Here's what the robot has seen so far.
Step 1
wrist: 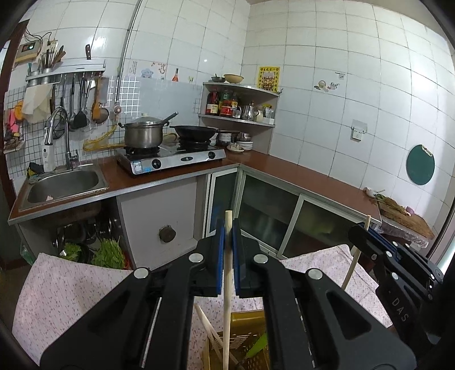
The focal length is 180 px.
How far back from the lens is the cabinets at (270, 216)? 1.32 meters
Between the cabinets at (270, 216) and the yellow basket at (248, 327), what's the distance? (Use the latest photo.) 1.20 meters
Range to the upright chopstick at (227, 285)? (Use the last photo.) 0.11 meters
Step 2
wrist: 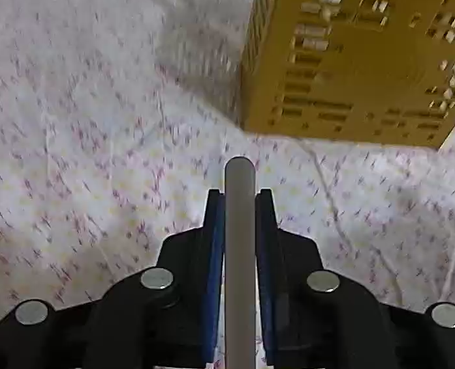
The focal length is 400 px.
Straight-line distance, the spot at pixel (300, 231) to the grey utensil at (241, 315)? 0.12 meters
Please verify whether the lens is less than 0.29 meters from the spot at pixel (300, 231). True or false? true
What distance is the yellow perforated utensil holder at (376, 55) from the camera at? 0.20 meters
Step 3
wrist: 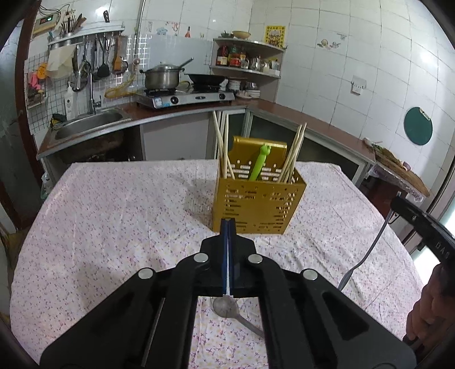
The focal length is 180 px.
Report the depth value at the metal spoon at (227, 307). 0.22 meters
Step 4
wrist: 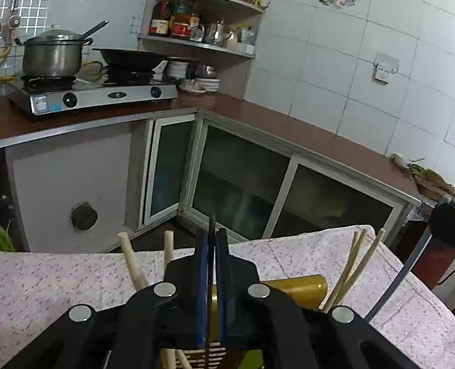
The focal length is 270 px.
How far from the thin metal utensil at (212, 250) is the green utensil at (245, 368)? 0.12 meters
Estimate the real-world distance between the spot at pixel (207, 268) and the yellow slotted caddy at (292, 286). 0.11 meters
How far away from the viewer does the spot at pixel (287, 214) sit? 1.23 meters
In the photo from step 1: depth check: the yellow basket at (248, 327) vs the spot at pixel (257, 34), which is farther the spot at pixel (257, 34)
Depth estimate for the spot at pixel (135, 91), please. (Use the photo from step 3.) 1.16 meters
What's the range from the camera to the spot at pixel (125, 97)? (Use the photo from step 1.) 1.00 meters
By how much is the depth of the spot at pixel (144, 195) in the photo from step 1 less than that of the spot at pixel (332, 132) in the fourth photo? 0.67 meters
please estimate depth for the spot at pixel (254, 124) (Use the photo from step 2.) 0.25 meters
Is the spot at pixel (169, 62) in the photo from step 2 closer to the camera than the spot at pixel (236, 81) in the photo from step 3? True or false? true
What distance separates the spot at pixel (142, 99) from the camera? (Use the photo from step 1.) 1.12 meters
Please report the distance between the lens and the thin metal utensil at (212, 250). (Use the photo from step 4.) 0.11 meters
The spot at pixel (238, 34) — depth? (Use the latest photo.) 1.52 meters
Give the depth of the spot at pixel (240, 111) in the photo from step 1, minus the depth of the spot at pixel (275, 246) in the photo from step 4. 1.06 meters
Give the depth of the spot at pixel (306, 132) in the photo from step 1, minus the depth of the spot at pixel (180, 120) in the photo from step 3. 0.40 meters
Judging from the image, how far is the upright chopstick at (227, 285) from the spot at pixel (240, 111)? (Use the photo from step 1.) 1.60 meters
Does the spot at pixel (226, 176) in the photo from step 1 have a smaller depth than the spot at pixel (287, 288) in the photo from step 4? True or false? false
